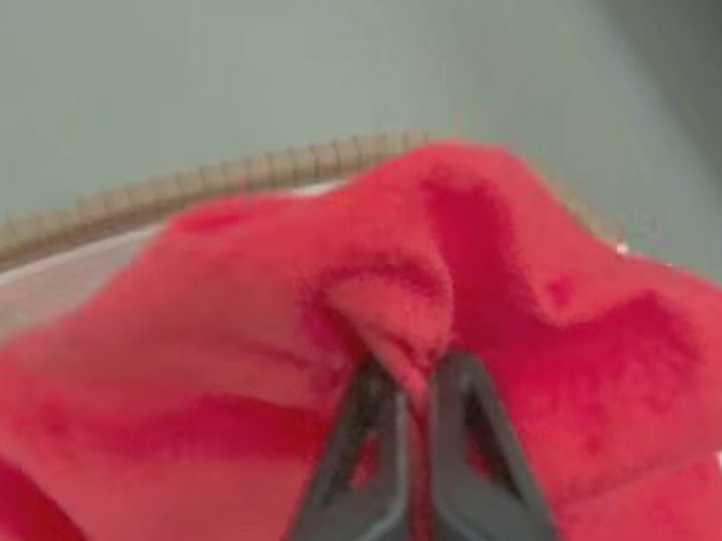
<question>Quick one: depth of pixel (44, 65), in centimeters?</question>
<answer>40.5</answer>
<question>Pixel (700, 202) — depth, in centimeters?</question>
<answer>43.5</answer>
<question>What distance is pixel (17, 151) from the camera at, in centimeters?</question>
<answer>38.9</answer>
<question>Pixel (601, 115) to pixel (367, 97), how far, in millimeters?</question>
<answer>128</answer>
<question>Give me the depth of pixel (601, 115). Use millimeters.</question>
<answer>446</answer>
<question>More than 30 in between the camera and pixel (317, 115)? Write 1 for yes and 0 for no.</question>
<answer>0</answer>
